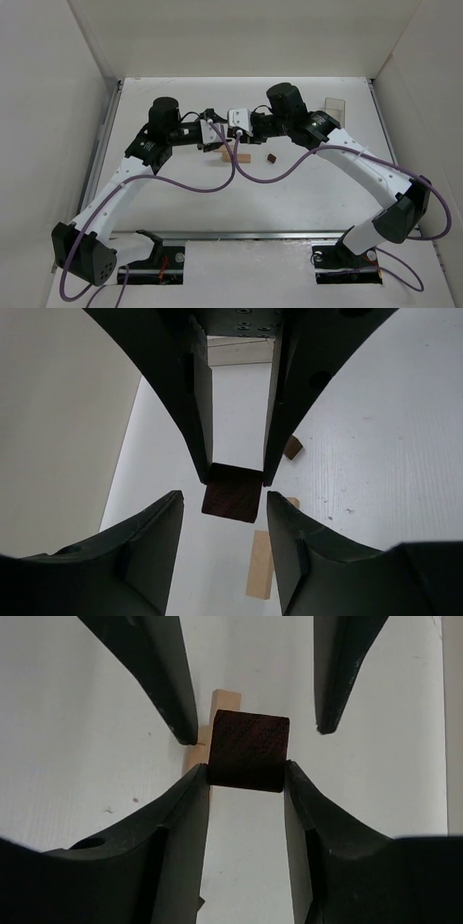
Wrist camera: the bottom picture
[request] How wide is the dark reddish-brown block at (249, 750), for grasping purposes?
[reply] To fit around the dark reddish-brown block at (249, 750), the fingers should spread 3.0 cm.
[request] From this vantage point, how far off is the dark reddish-brown block at (249, 750)?
[reply] Seen from the camera, the dark reddish-brown block at (249, 750) lies at a depth of 14.6 cm.
